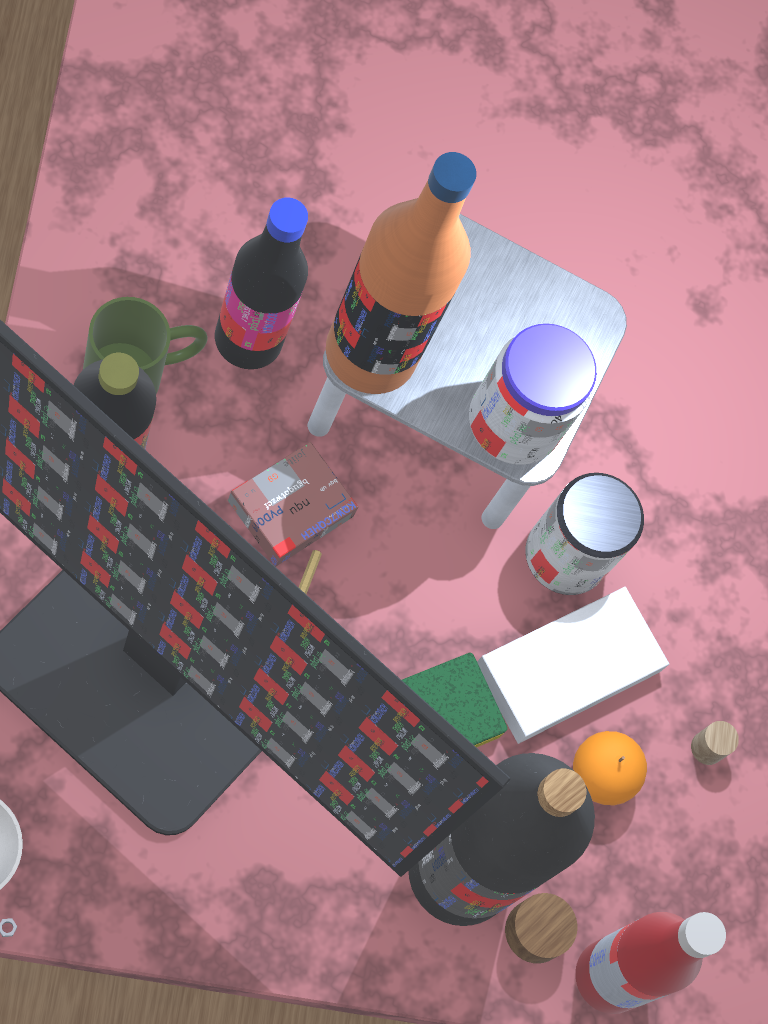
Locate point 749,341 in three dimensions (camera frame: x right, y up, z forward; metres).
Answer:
(0.334, 0.156, 1.943)

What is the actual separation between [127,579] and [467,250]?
1.124 feet

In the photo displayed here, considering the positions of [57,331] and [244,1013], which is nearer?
[57,331]

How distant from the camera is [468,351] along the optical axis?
68.27 inches

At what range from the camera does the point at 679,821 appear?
1775mm

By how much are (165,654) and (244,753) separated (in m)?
0.146

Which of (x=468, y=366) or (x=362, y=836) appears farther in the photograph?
(x=468, y=366)

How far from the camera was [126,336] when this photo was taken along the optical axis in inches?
71.08

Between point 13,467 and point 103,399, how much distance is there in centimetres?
13.3

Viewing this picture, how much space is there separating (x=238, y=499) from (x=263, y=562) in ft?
1.441

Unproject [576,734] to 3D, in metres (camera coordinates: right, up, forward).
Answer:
(0.161, -0.187, 1.784)

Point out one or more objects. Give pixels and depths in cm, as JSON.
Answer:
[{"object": "cylinder", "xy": [541, 928], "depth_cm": 168.9}]

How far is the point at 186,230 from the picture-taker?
1870mm

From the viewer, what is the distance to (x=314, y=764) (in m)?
1.549

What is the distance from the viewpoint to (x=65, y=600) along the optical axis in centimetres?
172.7

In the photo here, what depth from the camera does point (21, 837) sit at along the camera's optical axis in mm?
1642

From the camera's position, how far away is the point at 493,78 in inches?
78.12
